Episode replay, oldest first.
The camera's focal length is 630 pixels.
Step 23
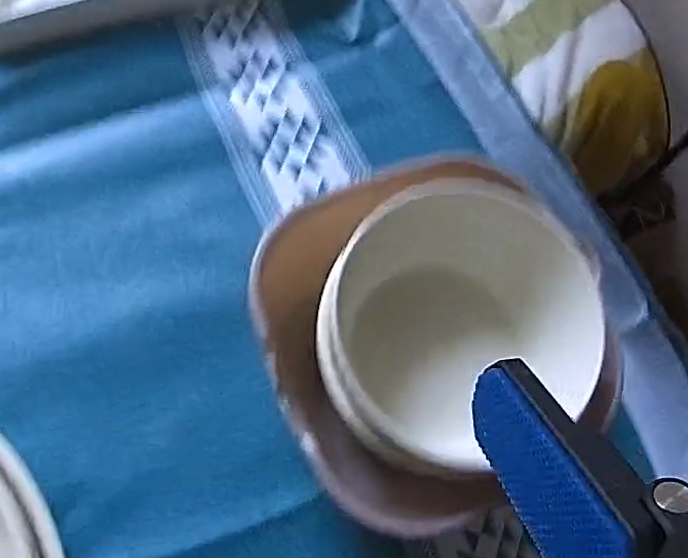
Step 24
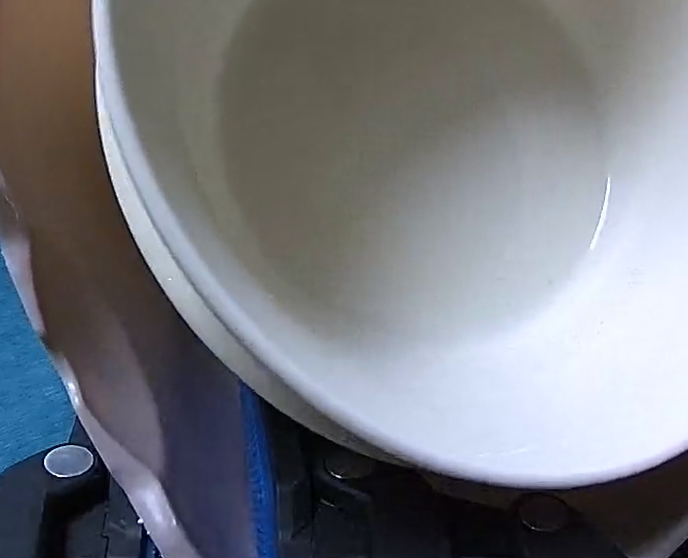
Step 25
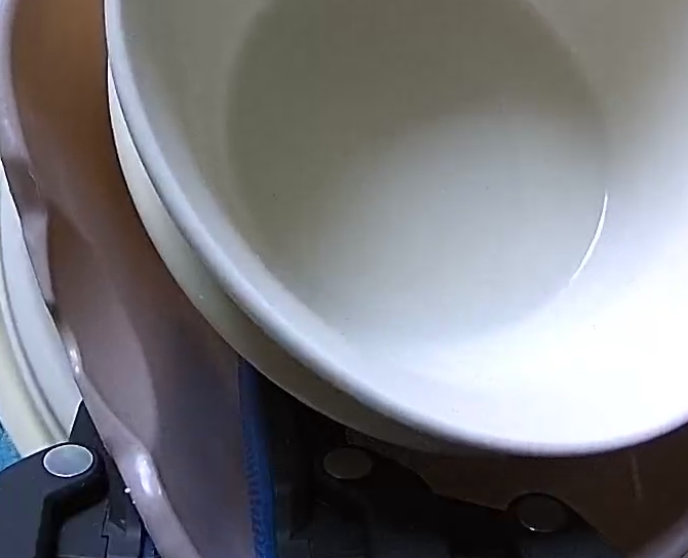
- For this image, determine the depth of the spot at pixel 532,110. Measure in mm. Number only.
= 119
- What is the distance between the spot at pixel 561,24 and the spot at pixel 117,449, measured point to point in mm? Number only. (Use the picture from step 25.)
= 116
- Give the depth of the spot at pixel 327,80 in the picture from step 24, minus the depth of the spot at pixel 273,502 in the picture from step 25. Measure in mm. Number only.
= 33
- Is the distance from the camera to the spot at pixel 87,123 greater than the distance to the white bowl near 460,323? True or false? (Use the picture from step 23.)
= true
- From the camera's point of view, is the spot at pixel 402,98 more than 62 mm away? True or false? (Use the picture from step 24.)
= true
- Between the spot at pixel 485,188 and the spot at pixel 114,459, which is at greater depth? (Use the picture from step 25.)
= spot at pixel 485,188
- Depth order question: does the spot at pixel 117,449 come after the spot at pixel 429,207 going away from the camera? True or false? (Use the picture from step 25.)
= false
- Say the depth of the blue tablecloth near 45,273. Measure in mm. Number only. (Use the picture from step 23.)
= 287
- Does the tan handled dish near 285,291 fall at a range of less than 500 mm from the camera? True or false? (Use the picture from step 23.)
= true
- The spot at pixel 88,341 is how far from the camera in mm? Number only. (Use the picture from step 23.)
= 278
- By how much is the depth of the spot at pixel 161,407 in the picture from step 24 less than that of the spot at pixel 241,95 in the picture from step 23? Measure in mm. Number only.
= 275
